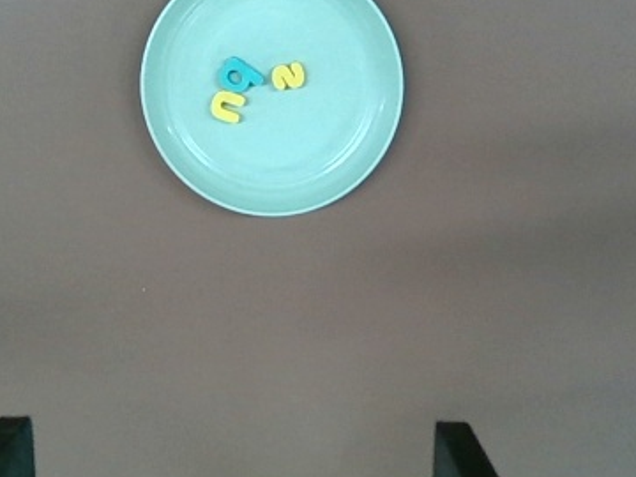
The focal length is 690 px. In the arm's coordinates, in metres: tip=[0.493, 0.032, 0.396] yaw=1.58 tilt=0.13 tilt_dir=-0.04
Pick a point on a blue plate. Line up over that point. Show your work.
Blue plate: at (302, 145)
Going straight down, the gripper lands at: (269, 142)
Gap right in the picture ≈ 0.026 m
Gap up in the picture ≈ -0.003 m
Picture right, in the arm's axes = (cos(yaw), sin(yaw)) = (cos(1.58), sin(1.58)) = (-0.009, 1.000)
Picture up, in the arm's axes = (-sin(yaw), cos(yaw)) = (-1.000, -0.009)
Move = gap right · picture right + gap up · picture up = 0.026 · (-0.009, 1.000) + (-0.003) · (-1.000, -0.009) = (0.003, 0.026) m
Target = tip + move = (0.493, 0.032) + (0.003, 0.026) = (0.496, 0.058) m
Length of the move = √(0.003² + 0.026²) = 0.026 m
Lined up to begin with (within 0.02 m)? 0.026 ≥ 0.02, so no
